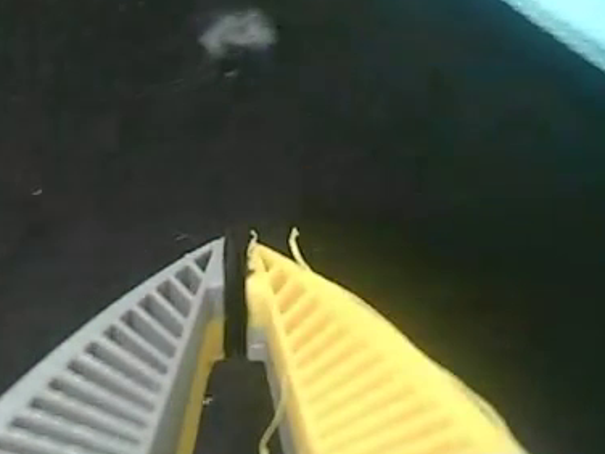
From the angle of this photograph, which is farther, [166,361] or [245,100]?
[245,100]

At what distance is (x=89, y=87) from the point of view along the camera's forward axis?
0.156 meters

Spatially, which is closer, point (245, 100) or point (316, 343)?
point (316, 343)

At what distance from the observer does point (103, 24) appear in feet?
0.506

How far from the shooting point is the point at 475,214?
157mm

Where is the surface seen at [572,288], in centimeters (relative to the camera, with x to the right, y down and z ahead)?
(5.8, 1.3, 15.8)

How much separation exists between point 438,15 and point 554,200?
47 mm

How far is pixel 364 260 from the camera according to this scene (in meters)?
0.158

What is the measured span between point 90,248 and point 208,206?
1.05 inches

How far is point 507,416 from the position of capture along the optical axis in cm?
16.1

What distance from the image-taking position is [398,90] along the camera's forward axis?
15.5cm

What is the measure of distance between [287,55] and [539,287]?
0.241ft

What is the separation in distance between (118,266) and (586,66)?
10.9 centimetres

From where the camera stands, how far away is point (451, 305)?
159mm

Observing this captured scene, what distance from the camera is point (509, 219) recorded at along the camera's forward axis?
15.7cm

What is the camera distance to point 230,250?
0.505 feet

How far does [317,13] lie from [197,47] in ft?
0.088

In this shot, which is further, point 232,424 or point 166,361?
point 232,424

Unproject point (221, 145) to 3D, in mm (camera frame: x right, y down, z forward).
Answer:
(-17, -17, 156)

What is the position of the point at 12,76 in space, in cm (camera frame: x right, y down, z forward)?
(-6.2, -3.2, 15.5)
